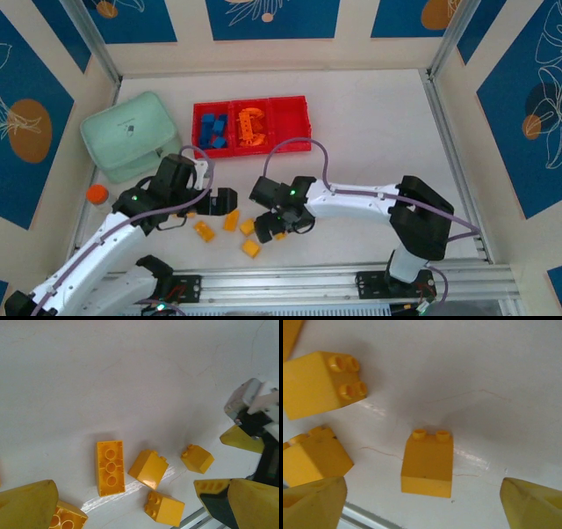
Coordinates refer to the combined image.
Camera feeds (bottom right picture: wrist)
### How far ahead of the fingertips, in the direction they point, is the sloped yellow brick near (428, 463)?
1.6 cm.

